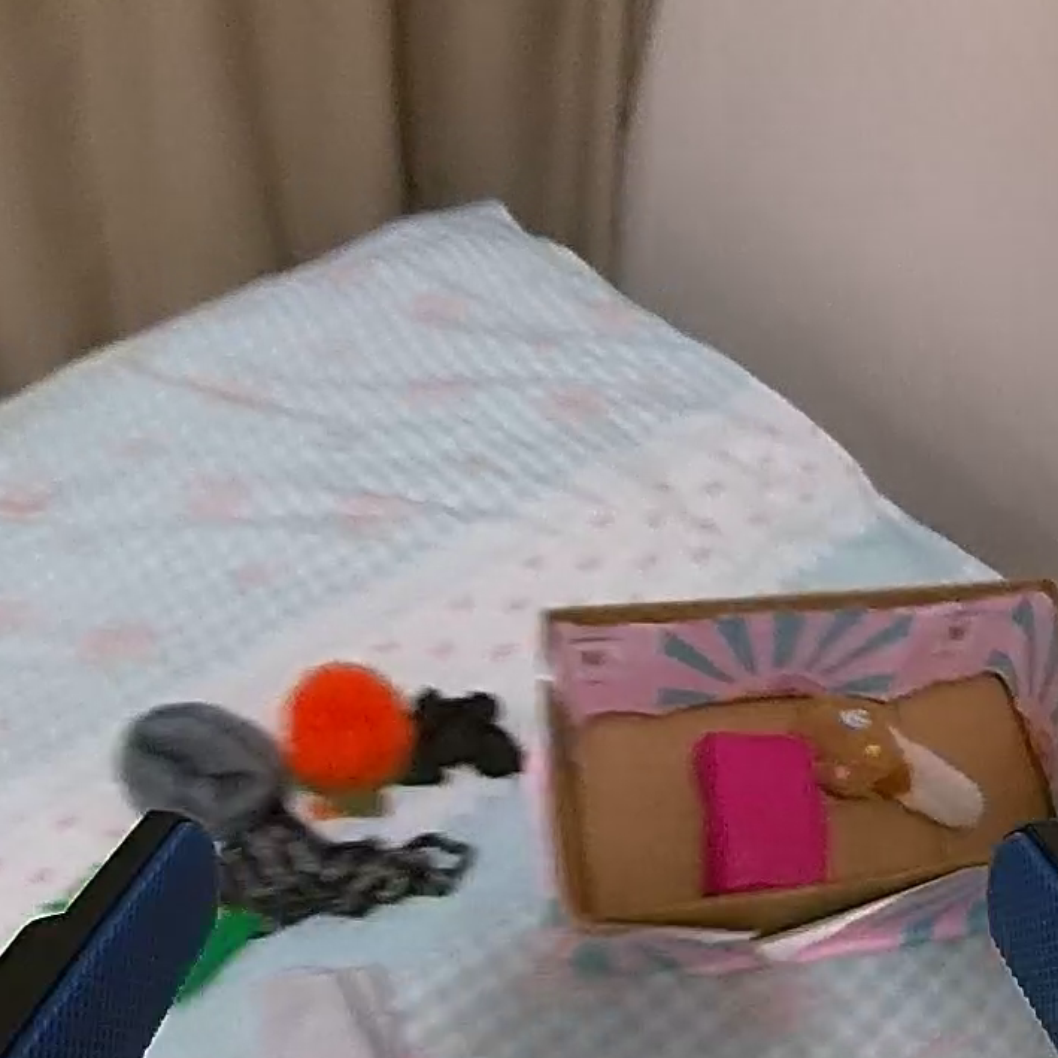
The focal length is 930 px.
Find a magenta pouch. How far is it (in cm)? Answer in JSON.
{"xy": [760, 814], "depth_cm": 50.3}
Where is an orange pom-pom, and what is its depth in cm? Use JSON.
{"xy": [346, 720], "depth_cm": 50.9}
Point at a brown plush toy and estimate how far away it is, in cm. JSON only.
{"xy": [869, 761], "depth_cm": 53.0}
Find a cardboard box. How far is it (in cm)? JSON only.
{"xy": [623, 828], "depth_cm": 53.1}
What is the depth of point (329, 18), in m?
0.765
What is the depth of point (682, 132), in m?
0.924
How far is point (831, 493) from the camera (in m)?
0.727
